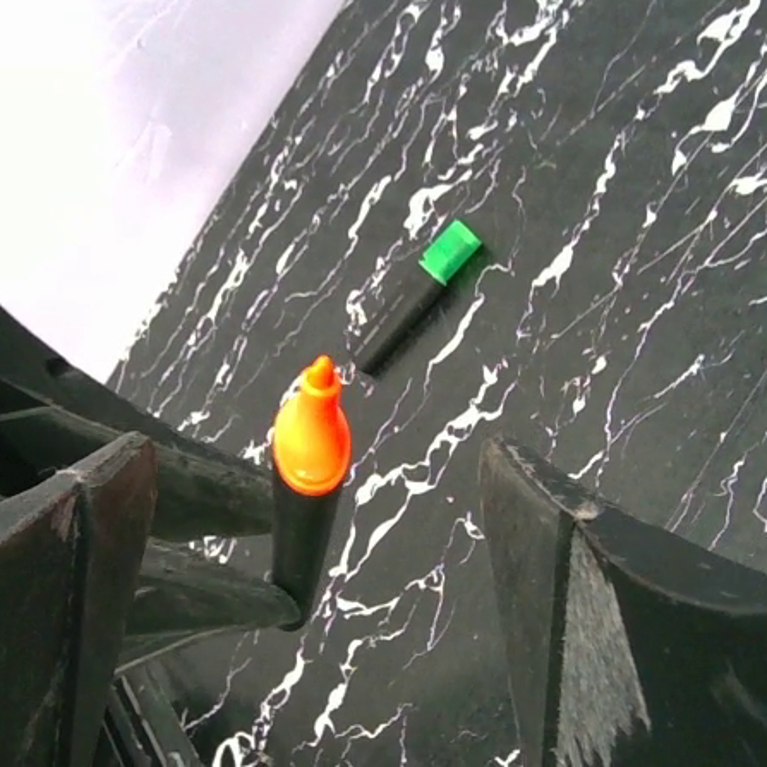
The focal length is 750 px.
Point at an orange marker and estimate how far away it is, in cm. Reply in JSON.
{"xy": [308, 433], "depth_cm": 15.1}
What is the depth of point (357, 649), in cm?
38.6
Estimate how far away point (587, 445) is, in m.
0.349
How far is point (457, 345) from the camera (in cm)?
42.8
